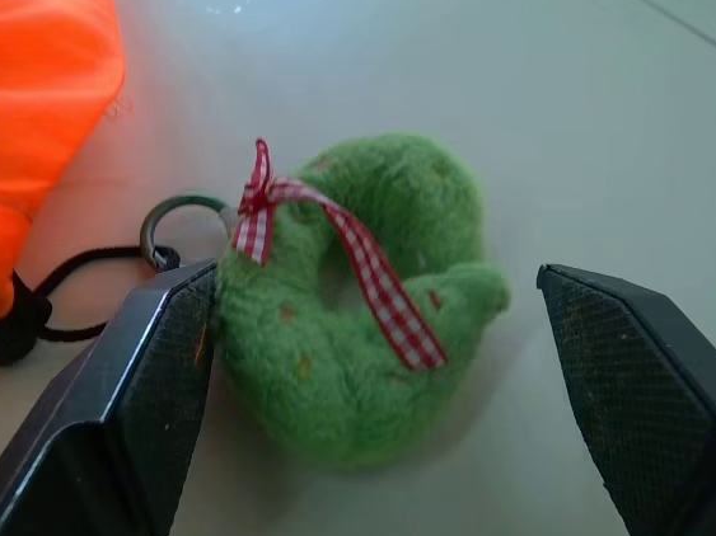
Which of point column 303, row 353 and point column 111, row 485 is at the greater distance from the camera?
Point column 303, row 353.
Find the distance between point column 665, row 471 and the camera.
Approx. 6.7 centimetres.
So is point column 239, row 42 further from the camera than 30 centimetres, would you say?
No.
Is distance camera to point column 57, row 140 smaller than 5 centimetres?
No.
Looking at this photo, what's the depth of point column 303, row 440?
Approx. 8.4 centimetres.
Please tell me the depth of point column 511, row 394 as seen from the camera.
Approx. 10.2 centimetres.
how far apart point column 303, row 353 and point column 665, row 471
Approx. 5.5 centimetres.
